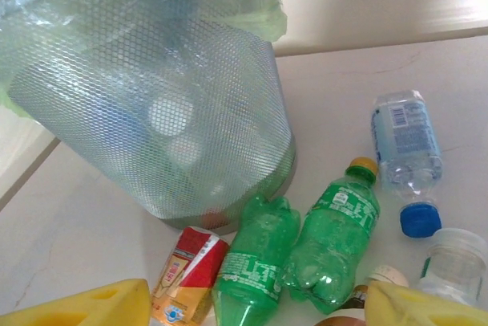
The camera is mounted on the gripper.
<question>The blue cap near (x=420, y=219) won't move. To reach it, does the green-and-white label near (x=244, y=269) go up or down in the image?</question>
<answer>up</answer>
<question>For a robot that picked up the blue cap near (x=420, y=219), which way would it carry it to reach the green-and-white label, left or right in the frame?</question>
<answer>left</answer>
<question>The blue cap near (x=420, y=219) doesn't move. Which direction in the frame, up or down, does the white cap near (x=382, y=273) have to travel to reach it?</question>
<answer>up</answer>
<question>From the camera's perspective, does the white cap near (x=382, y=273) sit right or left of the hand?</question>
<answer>right</answer>
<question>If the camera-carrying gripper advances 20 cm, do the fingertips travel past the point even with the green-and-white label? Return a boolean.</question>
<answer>true</answer>
